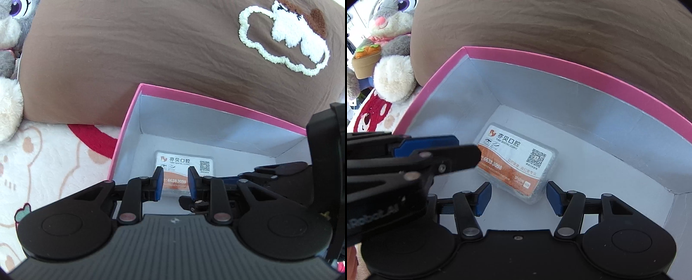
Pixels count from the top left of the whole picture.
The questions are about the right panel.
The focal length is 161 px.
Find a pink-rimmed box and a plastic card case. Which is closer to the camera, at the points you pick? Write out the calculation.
Pink-rimmed box: pixel (541, 58), depth ≈ 10.2 cm
Plastic card case: pixel (517, 163), depth ≈ 15.7 cm
Comparison: 10.2 < 15.7
Answer: pink-rimmed box
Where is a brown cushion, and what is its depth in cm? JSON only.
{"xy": [562, 32], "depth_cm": 9.0}
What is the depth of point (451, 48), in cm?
17.0
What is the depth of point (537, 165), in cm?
15.2
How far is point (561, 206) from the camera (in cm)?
10.0
